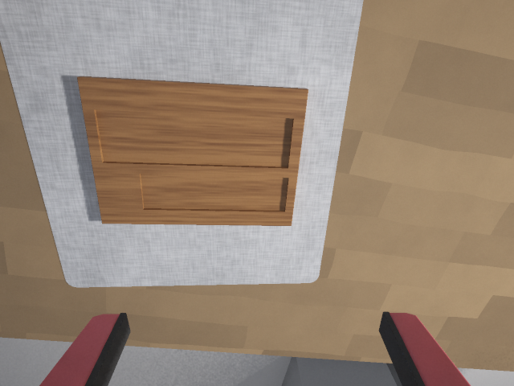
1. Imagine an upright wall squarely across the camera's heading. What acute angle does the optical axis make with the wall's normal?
around 64°
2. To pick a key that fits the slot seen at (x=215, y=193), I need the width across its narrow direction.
around 0.04 m
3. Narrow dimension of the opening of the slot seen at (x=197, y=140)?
around 0.05 m
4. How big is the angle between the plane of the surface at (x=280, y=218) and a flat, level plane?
around 0°
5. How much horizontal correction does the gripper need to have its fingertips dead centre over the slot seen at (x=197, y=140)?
around 0.04 m
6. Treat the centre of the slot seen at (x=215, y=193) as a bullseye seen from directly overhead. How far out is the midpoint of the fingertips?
around 0.08 m
